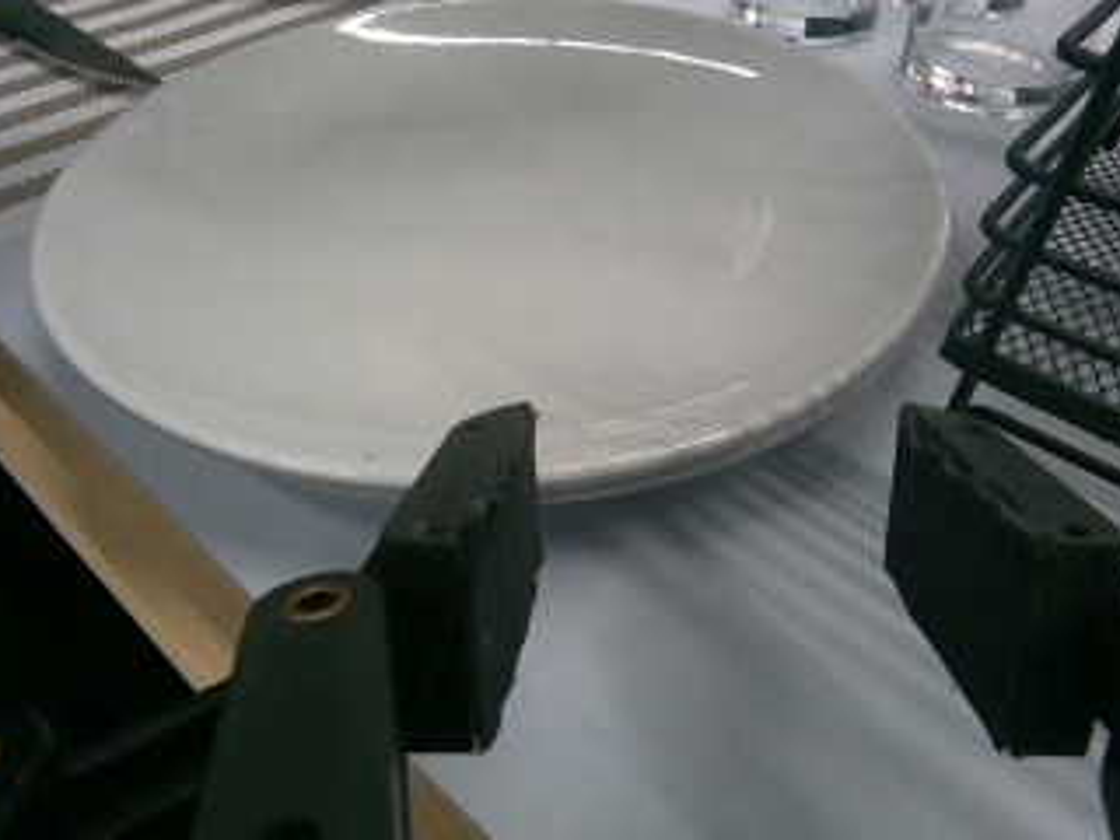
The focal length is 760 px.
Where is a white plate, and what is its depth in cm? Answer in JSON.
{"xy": [484, 208], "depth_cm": 20.1}
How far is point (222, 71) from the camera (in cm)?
21.2
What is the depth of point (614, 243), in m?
0.191
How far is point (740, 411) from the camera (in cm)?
12.8
